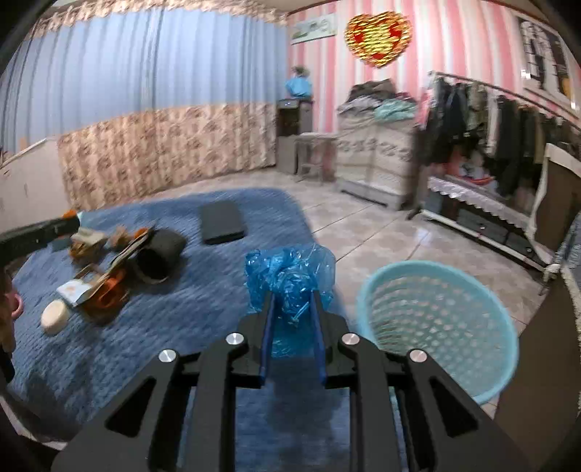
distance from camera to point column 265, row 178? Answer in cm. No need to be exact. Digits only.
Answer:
270
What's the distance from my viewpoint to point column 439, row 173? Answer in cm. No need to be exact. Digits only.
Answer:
169
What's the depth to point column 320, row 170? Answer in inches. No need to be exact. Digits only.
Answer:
103
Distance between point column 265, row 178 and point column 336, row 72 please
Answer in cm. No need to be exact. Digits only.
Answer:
167
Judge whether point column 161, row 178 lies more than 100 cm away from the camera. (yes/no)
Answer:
yes
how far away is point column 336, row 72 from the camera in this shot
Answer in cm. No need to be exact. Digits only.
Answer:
217
